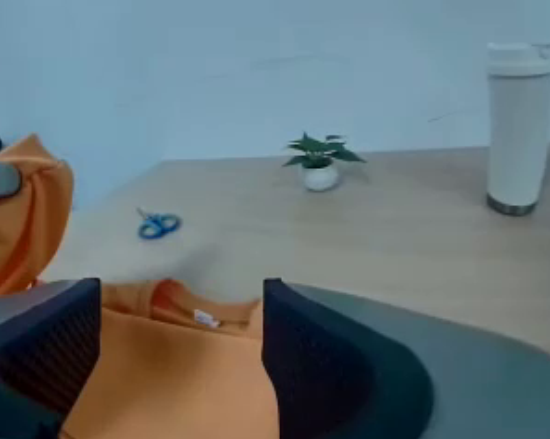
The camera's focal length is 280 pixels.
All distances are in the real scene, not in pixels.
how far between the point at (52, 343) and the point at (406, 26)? About 0.616 metres, straight-line.
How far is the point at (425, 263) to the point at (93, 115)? The distance is about 1.046 metres.
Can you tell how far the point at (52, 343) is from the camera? 0.059 metres.
